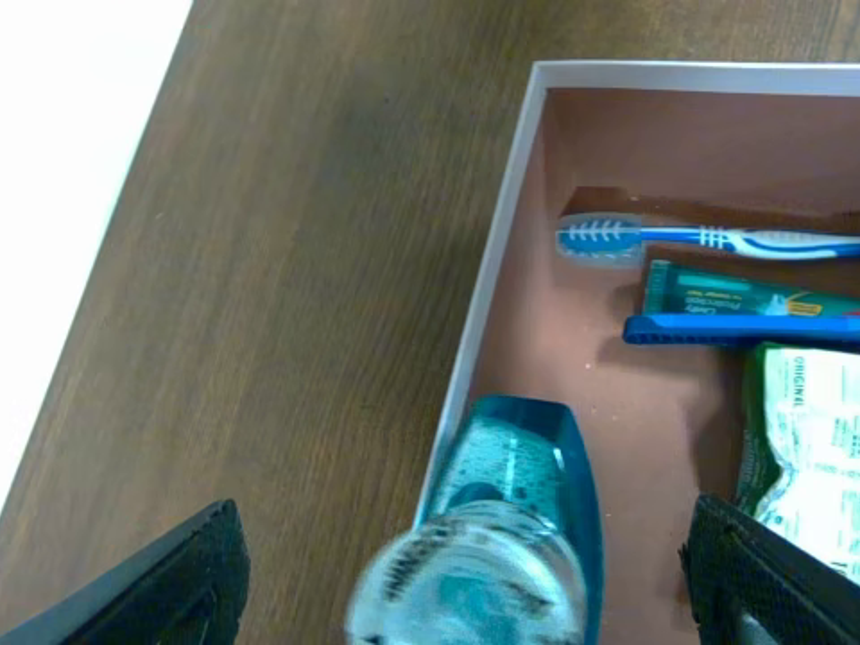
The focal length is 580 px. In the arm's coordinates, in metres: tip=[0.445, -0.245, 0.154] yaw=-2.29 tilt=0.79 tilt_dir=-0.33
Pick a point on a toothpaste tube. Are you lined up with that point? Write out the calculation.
Toothpaste tube: at (687, 289)
Going straight down, the gripper lands at: (603, 500)
Offset right in the picture ≈ 0.039 m
Offset up in the picture ≈ 0.083 m
Picture right, in the arm's axes = (cos(yaw), sin(yaw)) = (cos(-2.29), sin(-2.29)) = (-0.659, -0.752)
Picture up, in the arm's axes = (-sin(yaw), cos(yaw)) = (0.752, -0.659)
Move = offset right * picture right + offset up * picture up = 0.039 * (-0.659, -0.752) + 0.083 * (0.752, -0.659) = (0.037, -0.084) m
New position = tip + move = (0.445, -0.245) + (0.037, -0.084) = (0.482, -0.329) m
Length of the move = sqrt(0.037^2 + (-0.084)^2) = 0.092 m
Lined up (within 0.02 m)? 0.092 >= 0.02, so no
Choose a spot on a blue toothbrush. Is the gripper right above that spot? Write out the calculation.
Blue toothbrush: at (602, 239)
Going straight down, the gripper lands at: (603, 500)
Offset right in the picture ≈ 0.007 m
Offset up in the picture ≈ 0.106 m
Picture right, in the arm's axes = (cos(yaw), sin(yaw)) = (cos(-2.29), sin(-2.29)) = (-0.659, -0.752)
Picture up, in the arm's axes = (-sin(yaw), cos(yaw)) = (0.752, -0.659)
Move = offset right * picture right + offset up * picture up = 0.007 * (-0.659, -0.752) + 0.106 * (0.752, -0.659) = (0.075, -0.075) m
New position = tip + move = (0.445, -0.245) + (0.075, -0.075) = (0.520, -0.320) m
Length of the move = sqrt(0.075^2 + (-0.075)^2) = 0.106 m
Lined up (within 0.02 m)? 0.106 >= 0.02, so no
